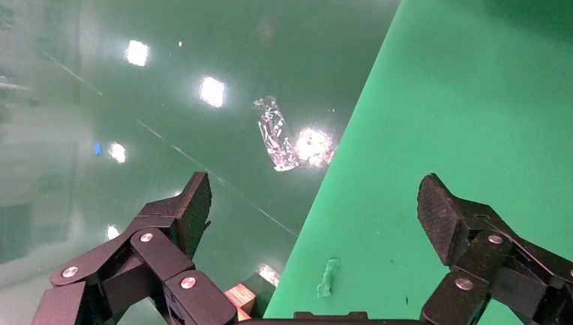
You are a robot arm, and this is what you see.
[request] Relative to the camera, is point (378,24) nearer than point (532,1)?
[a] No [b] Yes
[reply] a
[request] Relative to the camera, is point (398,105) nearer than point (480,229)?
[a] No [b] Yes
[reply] a
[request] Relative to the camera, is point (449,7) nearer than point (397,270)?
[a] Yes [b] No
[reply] a
